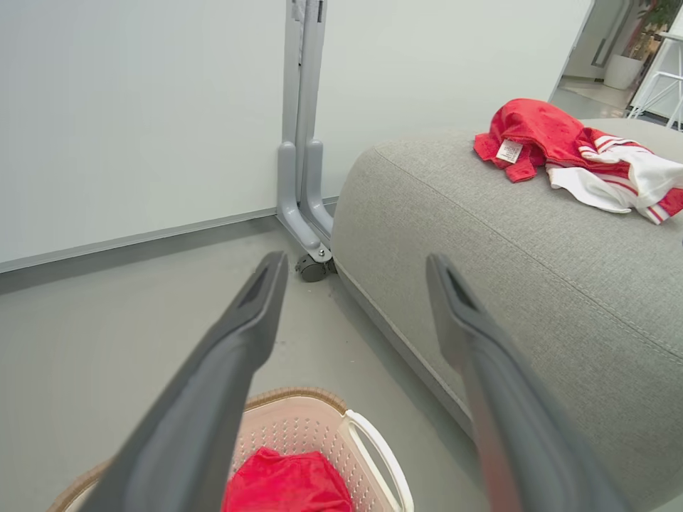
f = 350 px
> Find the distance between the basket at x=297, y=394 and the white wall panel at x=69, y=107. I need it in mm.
Around 532 mm.
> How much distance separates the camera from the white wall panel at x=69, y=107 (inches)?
Around 19.9 in.
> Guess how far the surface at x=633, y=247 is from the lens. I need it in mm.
Around 351 mm.
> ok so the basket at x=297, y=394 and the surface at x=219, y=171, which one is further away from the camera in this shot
The surface at x=219, y=171.
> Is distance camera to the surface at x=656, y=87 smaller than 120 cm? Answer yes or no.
No.
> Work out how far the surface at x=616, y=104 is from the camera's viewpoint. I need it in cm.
Around 342.7 cm.
